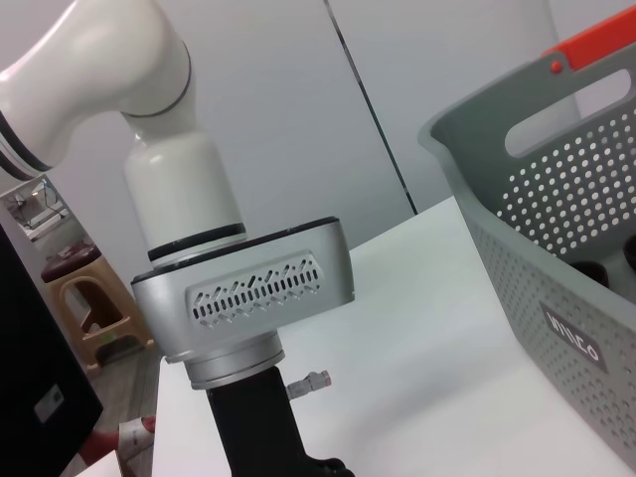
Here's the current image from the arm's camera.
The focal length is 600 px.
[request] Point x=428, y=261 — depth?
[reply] 26.0 in.
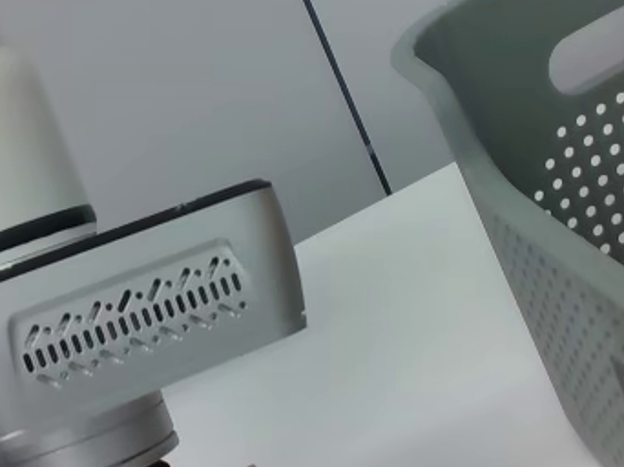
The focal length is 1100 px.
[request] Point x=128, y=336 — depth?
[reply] 13.2 in.
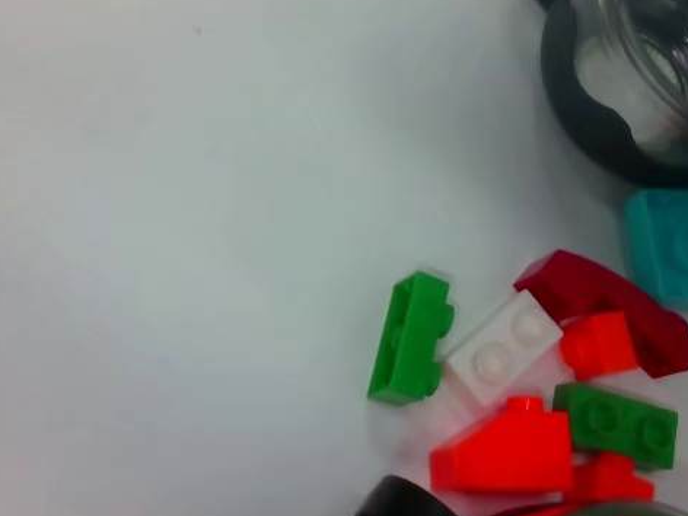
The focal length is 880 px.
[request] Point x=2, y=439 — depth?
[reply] 7.7 in.
